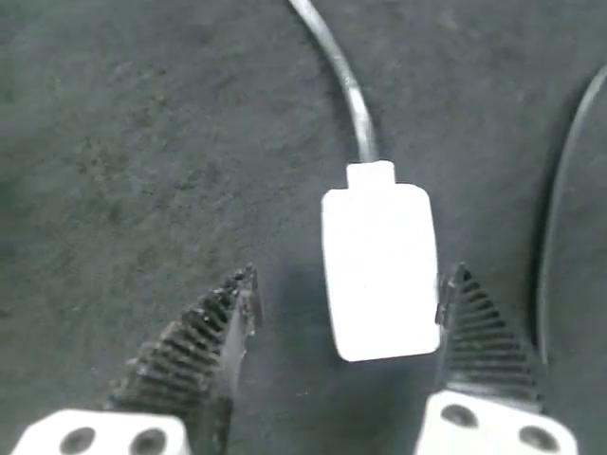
Operator: From where this photo was taken, how far away is the white block at [379, 270] in millimeters? Answer in a sentence.
Robot: Seen from the camera, the white block at [379, 270] lies at a depth of 123 millimeters.
Operator: Report the depth value at the spot at pixel [482, 165]. Use millimeters. Answer in a sentence.
Robot: In camera coordinates, the spot at pixel [482, 165] has a depth of 143 millimeters.
Operator: how far is it the spot at pixel [322, 18] to the white block at [379, 270]
Use millimeters. Answer in a sentence.
Robot: The actual distance between the spot at pixel [322, 18] and the white block at [379, 270] is close to 78 millimeters.
Operator: the camera and the spot at pixel [76, 198] more than 70 millimeters apart? (yes/no)
Robot: yes
Operator: Work out how far the spot at pixel [461, 218] is from the camera's viewpoint. Use millimeters. Answer in a sentence.
Robot: The camera is separated from the spot at pixel [461, 218] by 145 millimeters.
Operator: How long would a straight line from the spot at pixel [413, 124] to the spot at pixel [347, 196] be in millimeters? Answer in a sentence.
Robot: Measured in 3D, the distance from the spot at pixel [413, 124] to the spot at pixel [347, 196] is 37 millimeters.
Operator: What's the camera depth reading for the spot at pixel [347, 196] in millimeters? Answer in a sentence.
Robot: The depth of the spot at pixel [347, 196] is 123 millimeters.
